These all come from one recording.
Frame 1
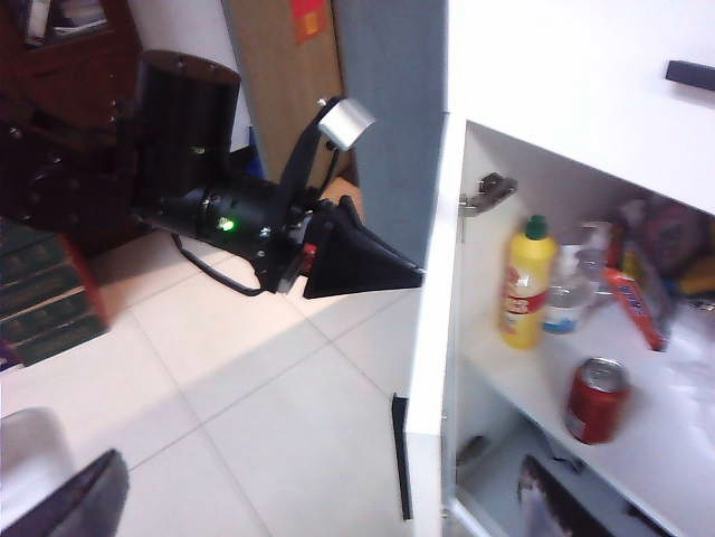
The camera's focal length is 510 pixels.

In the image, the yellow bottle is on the right.
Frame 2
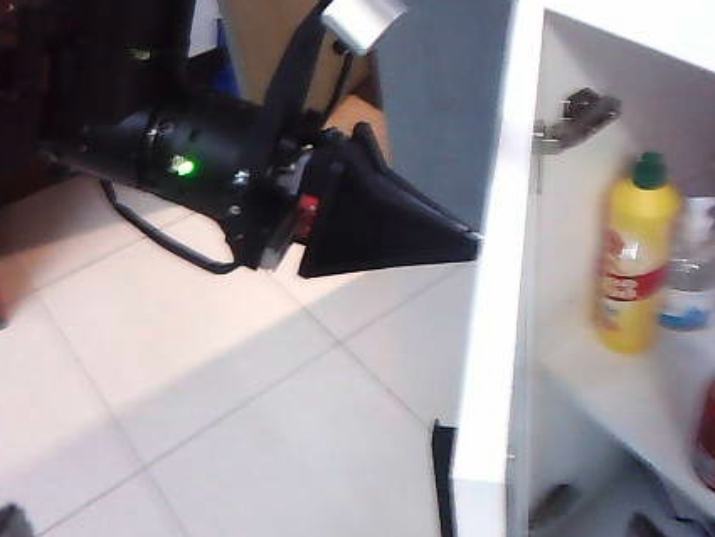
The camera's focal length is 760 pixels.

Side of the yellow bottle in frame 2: right.
